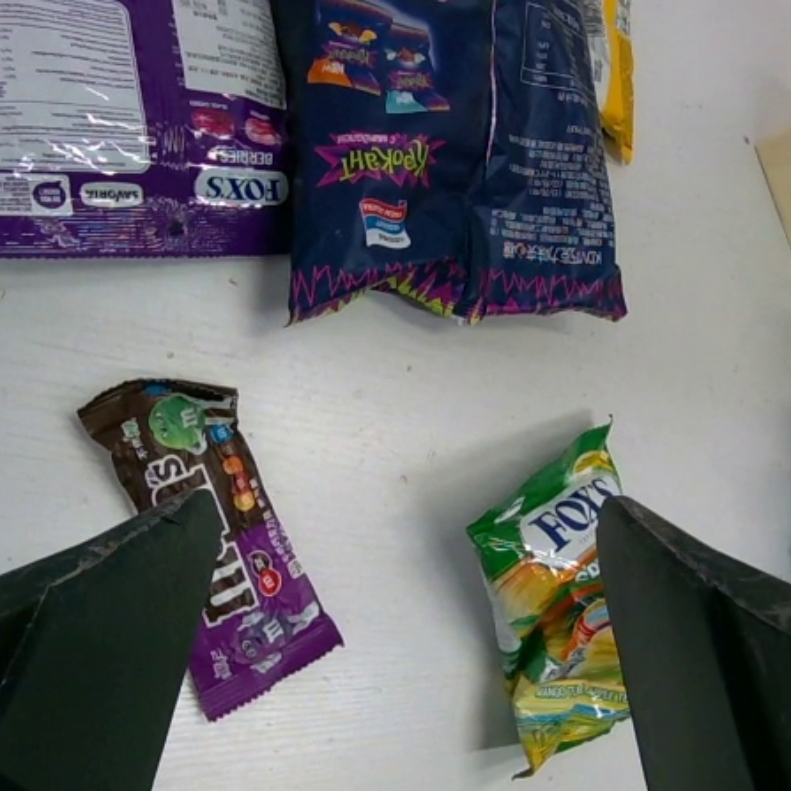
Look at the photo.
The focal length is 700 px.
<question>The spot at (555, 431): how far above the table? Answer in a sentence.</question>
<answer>It's 0.0cm up.</answer>
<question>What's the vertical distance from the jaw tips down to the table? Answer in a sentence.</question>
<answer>The drop is 17.0cm.</answer>
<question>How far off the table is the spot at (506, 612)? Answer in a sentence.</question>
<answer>It's 3.1cm up.</answer>
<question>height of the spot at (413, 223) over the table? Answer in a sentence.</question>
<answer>Its height is 4.3cm.</answer>
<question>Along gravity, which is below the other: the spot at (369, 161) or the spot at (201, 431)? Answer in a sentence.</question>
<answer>The spot at (201, 431) is lower.</answer>
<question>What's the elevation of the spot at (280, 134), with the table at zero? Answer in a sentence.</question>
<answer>Its height is 2.2cm.</answer>
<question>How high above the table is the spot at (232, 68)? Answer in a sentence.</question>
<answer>Its height is 2.9cm.</answer>
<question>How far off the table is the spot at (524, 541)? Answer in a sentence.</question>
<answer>It's 4.3cm up.</answer>
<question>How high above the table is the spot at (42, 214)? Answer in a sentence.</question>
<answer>Its height is 1.9cm.</answer>
